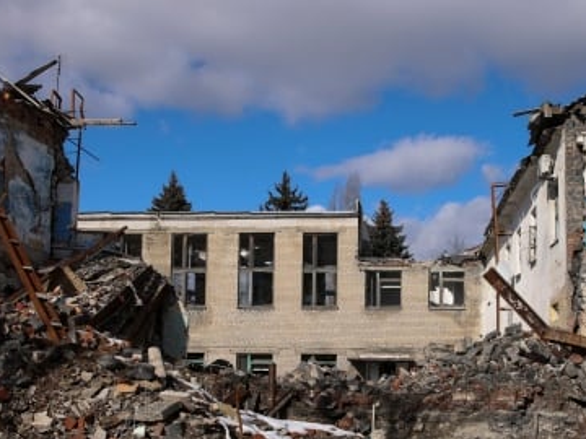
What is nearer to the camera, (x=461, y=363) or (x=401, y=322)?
(x=461, y=363)

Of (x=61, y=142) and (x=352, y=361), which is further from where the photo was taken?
(x=352, y=361)

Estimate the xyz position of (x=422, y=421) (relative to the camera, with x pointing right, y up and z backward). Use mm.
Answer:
(2059, -3223, -13288)

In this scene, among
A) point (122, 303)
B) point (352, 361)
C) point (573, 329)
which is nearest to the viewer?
point (573, 329)

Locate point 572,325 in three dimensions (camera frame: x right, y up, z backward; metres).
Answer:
(5.21, -1.99, -15.50)

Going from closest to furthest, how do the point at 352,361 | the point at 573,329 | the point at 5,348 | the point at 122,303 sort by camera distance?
the point at 5,348, the point at 573,329, the point at 122,303, the point at 352,361

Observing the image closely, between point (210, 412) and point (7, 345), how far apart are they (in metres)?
4.37

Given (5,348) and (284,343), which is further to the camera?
(284,343)

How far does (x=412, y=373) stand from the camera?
1663 centimetres

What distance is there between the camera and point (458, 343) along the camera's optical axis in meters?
25.6

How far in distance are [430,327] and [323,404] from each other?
13183 millimetres

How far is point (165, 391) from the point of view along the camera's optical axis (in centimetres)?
1005

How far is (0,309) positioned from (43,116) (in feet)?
22.2

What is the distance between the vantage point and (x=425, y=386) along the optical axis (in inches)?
589

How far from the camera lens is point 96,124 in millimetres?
20999

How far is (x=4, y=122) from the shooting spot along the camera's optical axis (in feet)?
61.3

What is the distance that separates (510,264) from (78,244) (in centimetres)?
1132

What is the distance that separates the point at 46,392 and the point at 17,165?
10056 millimetres

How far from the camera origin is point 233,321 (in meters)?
26.9

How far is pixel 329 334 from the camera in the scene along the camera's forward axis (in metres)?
26.4

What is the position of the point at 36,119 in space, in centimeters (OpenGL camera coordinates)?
(-574, 223, -1987)

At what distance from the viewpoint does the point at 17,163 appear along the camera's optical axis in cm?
1912

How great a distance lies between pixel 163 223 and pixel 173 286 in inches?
95.0
